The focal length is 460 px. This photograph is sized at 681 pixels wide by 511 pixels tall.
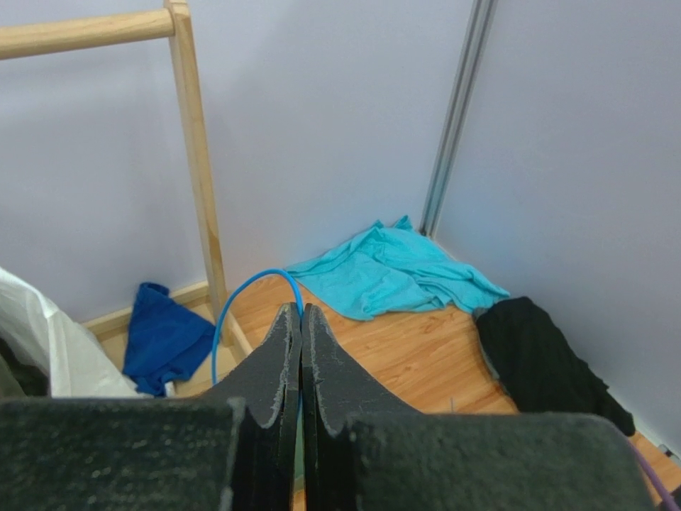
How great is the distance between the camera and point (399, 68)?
2.808 feet

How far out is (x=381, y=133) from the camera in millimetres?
929

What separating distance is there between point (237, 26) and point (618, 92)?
0.574m

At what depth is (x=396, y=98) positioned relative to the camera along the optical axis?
896 millimetres

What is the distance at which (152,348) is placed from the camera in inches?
30.30

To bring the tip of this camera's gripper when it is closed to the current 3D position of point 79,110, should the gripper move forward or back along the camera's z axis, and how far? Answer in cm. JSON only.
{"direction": "forward", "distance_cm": 44.6}

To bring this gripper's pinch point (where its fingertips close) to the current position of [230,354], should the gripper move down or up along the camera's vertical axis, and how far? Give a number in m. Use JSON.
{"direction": "down", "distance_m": 0.161}

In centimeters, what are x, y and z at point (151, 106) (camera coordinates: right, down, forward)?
(-27.4, -21.5, 64.5)

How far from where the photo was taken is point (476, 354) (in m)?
0.888

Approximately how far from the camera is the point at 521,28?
821 mm

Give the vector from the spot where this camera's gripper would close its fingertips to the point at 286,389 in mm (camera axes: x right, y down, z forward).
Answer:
(3, 4, -66)

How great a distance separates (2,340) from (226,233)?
46.1 centimetres

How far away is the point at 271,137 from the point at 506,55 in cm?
45.7

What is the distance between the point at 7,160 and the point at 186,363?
16.23 inches

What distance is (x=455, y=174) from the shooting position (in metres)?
1.071

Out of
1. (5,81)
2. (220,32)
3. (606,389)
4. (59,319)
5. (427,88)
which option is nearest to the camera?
(59,319)

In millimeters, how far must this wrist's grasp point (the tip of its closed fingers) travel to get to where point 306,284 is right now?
842

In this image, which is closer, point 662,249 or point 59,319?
point 59,319

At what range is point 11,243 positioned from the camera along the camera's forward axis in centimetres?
64.3

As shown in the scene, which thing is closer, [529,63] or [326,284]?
[529,63]

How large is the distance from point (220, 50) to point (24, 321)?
447 mm

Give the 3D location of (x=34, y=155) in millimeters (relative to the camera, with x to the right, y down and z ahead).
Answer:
(-417, -136, 594)

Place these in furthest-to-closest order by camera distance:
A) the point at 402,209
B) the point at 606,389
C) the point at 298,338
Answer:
the point at 402,209
the point at 606,389
the point at 298,338

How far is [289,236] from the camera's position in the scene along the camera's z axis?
96.0cm

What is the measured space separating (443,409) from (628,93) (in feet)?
1.855

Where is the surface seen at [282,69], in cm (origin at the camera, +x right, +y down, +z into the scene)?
(-9.3, -29.5, 72.8)

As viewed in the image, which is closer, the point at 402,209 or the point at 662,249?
the point at 662,249
